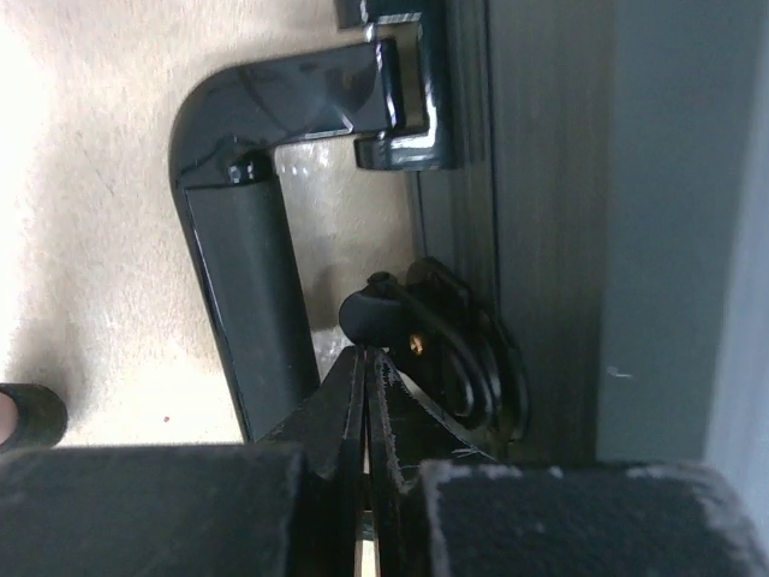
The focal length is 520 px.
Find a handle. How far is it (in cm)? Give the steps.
Location: (236, 219)
Edge pixels: (210, 317), (303, 297)
Size in pixels = √((303 − 210)² + (317 − 297)²) = 95 px
Physical size ≈ 2.4 cm
Depth = focal length × physical size / size in pixels = 520 × 2.4 / 95 = 13.1 cm
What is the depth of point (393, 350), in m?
0.135
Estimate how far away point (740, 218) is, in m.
0.063
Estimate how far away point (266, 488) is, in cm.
3.3
